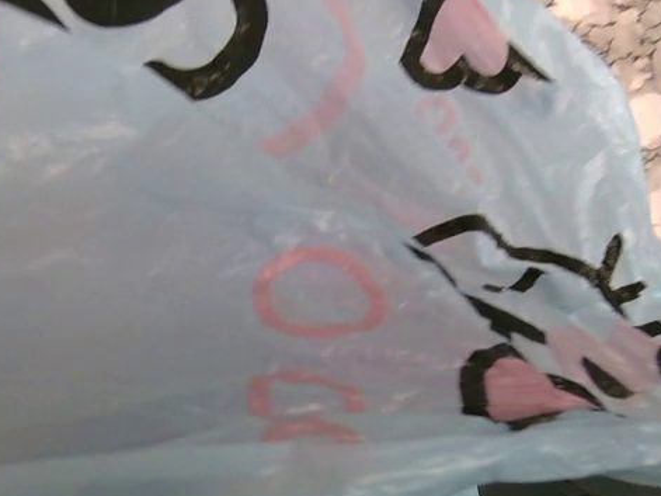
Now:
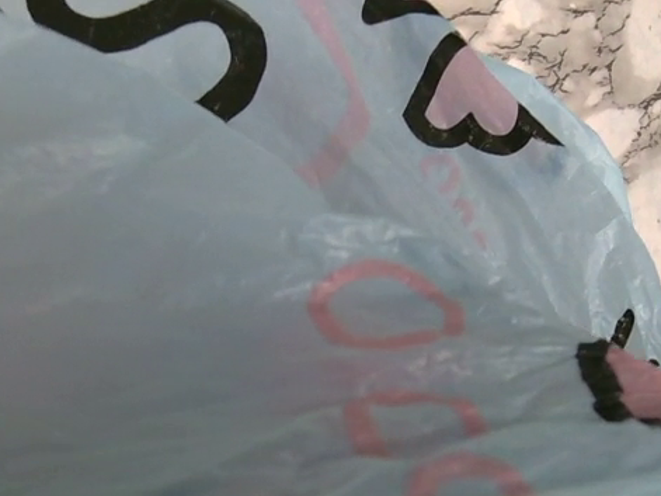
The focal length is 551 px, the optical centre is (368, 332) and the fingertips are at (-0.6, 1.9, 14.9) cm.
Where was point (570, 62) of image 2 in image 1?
[616, 50]
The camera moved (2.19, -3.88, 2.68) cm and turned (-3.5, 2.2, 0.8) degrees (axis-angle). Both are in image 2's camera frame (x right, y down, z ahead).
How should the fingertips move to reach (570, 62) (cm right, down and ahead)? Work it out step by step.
Match in image 1: (616, 50)
Lens distortion: small
Without the rotation = (616, 50) rotated by (3.5, -2.2, -0.8) degrees = (595, 8)
Shift in y = 8 - 62 = -54 px
Pixels from centre = 8 - 332 = -324 px
Depth = (focal length * move down - pixels from centre * move ahead) / shift = (551 * (-3.88) - (-324) * 2.68) / (-54) = (-2137.88 - (-868.32)) / (-54) = -1269.56 / (-54) = 23.5 cm
Right of the camera = (x - centre x) * depth / focal length = (570 - 368) * 23.5 / 551 = 8.6 cm
Down from the camera = (y - centre y) * depth / focal length = (62 - 332) * 23.5 / 551 = -11.5 cm
From the fingertips = (right, down, depth) - fingertips = (8.6, -11.5, 23.5) - (-0.6, 1.9, 14.9) = (9.2, -13.4, 8.6) cm
Would the fingertips close on that exact spot? no
